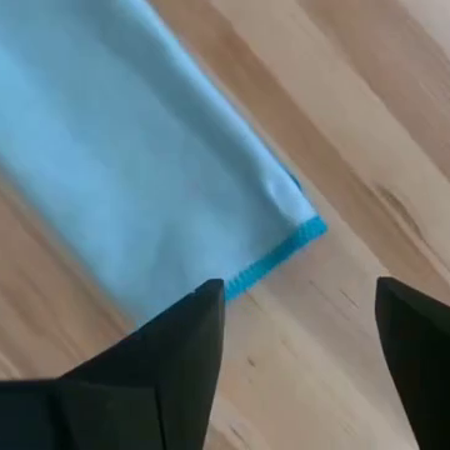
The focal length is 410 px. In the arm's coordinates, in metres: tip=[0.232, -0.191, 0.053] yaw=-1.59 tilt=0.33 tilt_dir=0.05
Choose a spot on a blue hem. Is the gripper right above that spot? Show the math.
Blue hem: pixel (313, 226)
Where the gripper would land: (294, 267)
Gap right in the picture ≈ 0.008 m
Gap up in the picture ≈ 0.017 m
Picture right, in the arm's axes = (cos(yaw), sin(yaw)) = (cos(-1.59), sin(-1.59)) = (-0.019, -1.000)
Picture up, in the arm's axes = (-sin(yaw), cos(yaw)) = (1.000, -0.019)
Move = gap right × picture right + gap up × picture up = 0.008 × (-0.019, -1.000) + 0.017 × (1.000, -0.019) = (0.017, -0.008) m
New position = tip + move = (0.232, -0.191) + (0.017, -0.008) = (0.249, -0.199) m
Length of the move = √(0.017² + (-0.008)²) = 0.019 m
Lined up (within 0.02 m)? 0.019 < 0.02, so yes
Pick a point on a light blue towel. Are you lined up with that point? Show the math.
Light blue towel: pixel (65, 76)
Where the gripper would land: (294, 267)
Gap right in the picture ≈ -0.098 m
Gap up in the picture ≈ 0.081 m
Picture right, in the arm's axes = (cos(yaw), sin(yaw)) = (cos(-1.59), sin(-1.59)) = (-0.019, -1.000)
Picture up, in the arm's axes = (-sin(yaw), cos(yaw)) = (1.000, -0.019)
Move = gap right × picture right + gap up × picture up = -0.098 × (-0.019, -1.000) + 0.081 × (1.000, -0.019) = (0.083, 0.096) m
New position = tip + move = (0.232, -0.191) + (0.083, 0.096) = (0.315, -0.095) m
Length of the move = √(0.083² + 0.096²) = 0.127 m
Lined up (within 0.02 m)? 0.127 ≥ 0.02, so no
